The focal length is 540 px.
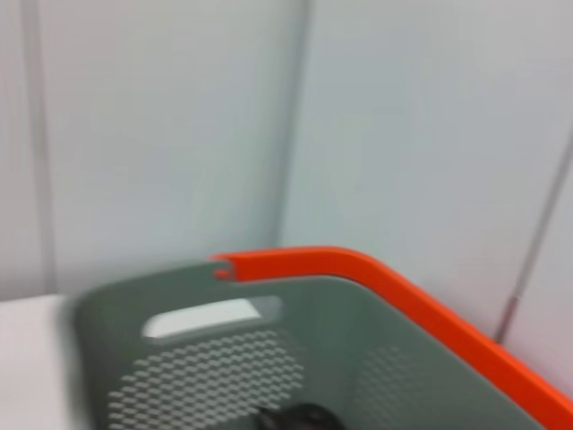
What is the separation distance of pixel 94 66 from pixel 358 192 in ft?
1.021

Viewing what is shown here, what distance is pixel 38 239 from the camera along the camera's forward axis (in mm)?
634

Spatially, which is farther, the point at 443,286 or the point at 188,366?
the point at 443,286

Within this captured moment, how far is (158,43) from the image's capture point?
59.4cm

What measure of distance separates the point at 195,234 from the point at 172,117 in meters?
0.169

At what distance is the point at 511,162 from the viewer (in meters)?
0.422

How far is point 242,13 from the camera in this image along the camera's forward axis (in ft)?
2.048

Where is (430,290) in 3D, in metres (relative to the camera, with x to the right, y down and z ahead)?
(0.134, 0.070, 0.525)

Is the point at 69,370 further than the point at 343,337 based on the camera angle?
No

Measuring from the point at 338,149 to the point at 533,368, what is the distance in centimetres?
31.5

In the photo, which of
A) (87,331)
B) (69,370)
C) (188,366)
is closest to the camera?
(69,370)

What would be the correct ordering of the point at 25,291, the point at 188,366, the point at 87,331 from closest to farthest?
1. the point at 87,331
2. the point at 188,366
3. the point at 25,291

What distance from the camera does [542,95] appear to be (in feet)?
1.287

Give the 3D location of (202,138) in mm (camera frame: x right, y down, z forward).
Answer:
(-110, -99, 673)

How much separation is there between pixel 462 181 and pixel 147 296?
0.918 ft

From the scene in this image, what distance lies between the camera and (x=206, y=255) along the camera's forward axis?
2.496 feet

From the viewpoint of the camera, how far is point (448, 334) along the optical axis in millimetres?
385

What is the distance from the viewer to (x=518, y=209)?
420mm

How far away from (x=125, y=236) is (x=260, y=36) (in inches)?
11.73

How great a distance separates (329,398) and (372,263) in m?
0.146

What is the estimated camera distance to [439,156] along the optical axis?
0.494m

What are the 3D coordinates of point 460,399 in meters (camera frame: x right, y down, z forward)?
(0.118, 0.127, 0.384)

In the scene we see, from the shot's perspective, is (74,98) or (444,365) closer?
(444,365)
